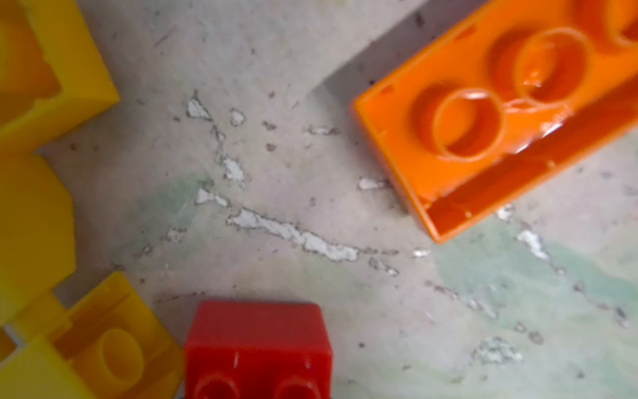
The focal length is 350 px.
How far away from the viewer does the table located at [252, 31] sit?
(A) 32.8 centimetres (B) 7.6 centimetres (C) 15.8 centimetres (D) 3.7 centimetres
B
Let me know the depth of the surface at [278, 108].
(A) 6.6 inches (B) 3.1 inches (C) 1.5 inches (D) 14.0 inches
B
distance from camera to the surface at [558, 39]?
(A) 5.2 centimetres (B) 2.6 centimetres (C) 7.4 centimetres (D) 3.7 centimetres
C
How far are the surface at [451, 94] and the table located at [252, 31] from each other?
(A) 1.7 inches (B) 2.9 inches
A
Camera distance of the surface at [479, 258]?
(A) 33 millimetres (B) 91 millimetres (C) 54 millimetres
B
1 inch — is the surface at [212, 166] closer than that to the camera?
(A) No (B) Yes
A
